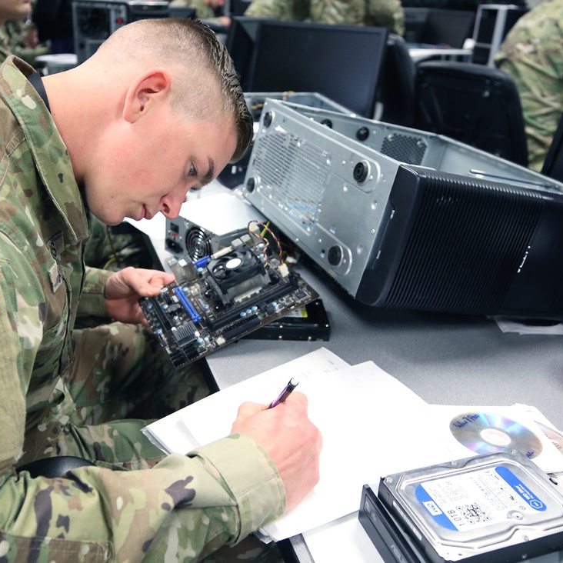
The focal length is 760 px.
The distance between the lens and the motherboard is 1126 millimeters.
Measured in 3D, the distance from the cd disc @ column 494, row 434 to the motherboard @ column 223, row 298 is 410 millimeters.
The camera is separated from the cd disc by 975 millimeters.
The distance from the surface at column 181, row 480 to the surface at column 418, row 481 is 257 millimeters.
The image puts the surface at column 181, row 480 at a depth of 841 millimeters.
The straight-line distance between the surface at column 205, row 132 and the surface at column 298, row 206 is 381 millimeters.
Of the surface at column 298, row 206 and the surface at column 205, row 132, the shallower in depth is the surface at column 205, row 132.
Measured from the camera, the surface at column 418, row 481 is 810 millimeters away.
